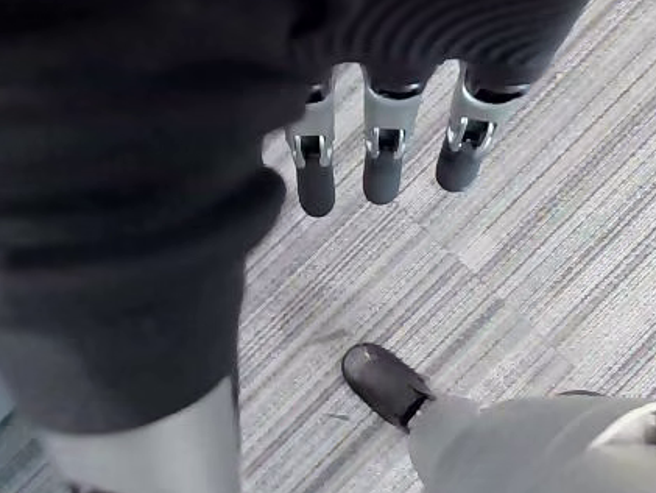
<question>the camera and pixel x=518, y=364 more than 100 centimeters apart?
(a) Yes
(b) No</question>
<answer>b</answer>
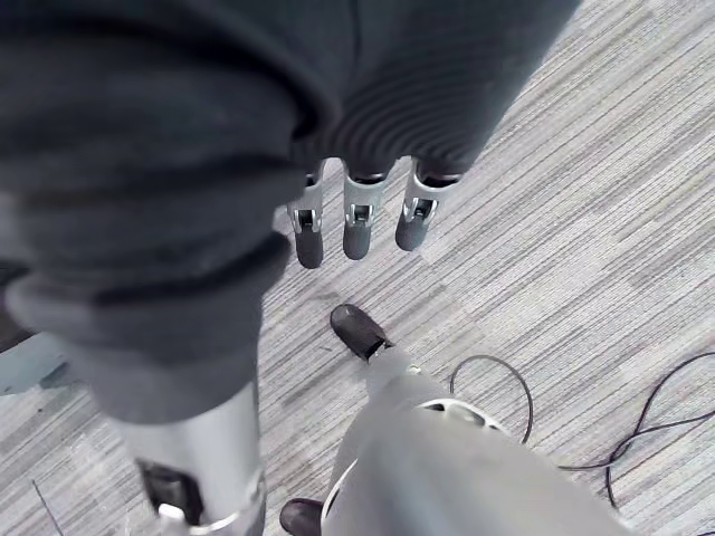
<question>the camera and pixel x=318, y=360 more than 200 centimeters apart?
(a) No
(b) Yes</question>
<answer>a</answer>
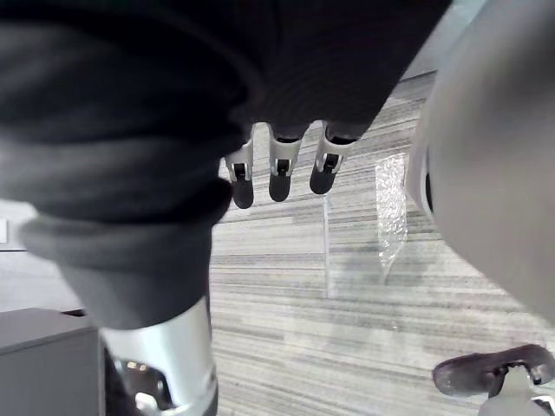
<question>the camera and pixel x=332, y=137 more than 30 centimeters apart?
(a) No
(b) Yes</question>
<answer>a</answer>
